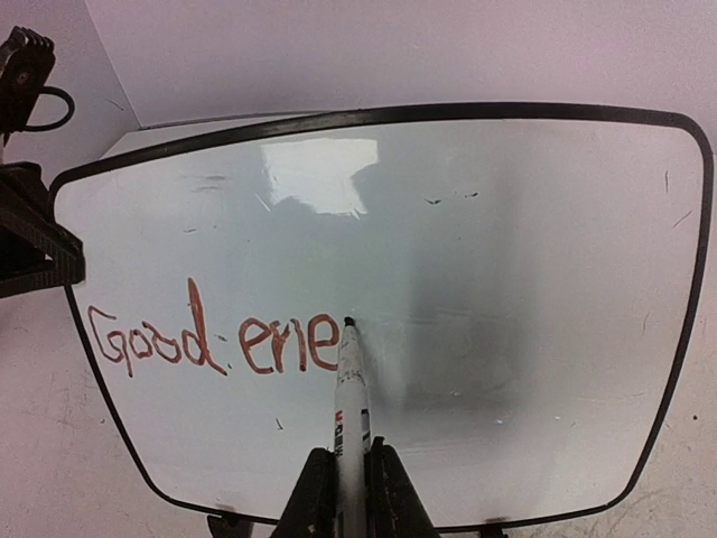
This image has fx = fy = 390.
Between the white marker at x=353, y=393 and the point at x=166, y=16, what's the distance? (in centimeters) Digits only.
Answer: 73.6
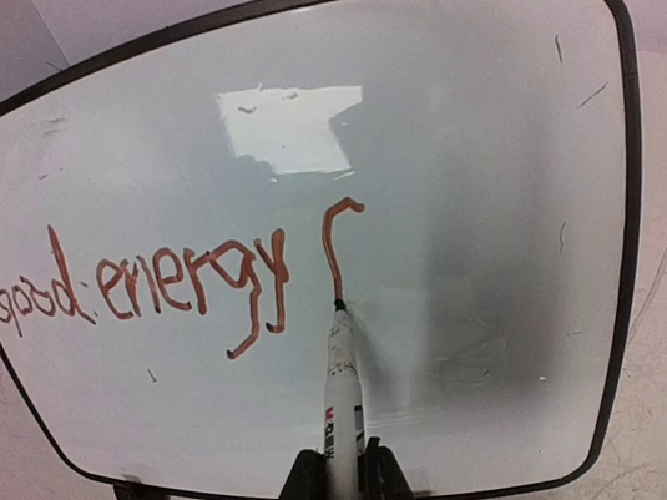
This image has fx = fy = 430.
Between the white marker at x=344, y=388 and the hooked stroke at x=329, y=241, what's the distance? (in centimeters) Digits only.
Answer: 4.7
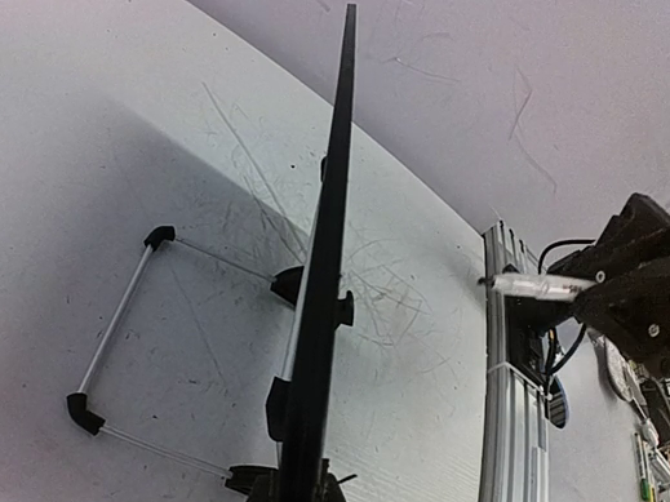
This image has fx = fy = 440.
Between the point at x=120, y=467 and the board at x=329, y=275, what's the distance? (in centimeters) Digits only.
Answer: 19.6
